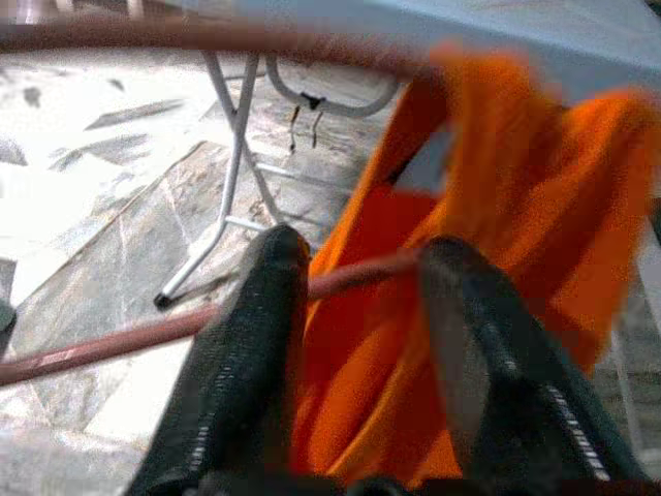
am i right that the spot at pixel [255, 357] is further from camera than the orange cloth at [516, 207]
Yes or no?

no

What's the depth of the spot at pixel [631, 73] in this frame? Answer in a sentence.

The camera is separated from the spot at pixel [631, 73] by 31.2 cm.

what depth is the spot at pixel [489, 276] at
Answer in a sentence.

The range from the camera to the spot at pixel [489, 276] is 7.3 cm.

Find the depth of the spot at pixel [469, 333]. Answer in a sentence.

In this image, the depth of the spot at pixel [469, 333] is roughly 6.6 cm.

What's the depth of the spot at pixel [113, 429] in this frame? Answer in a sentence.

Measured from the camera, the spot at pixel [113, 429] is 77.0 cm away.

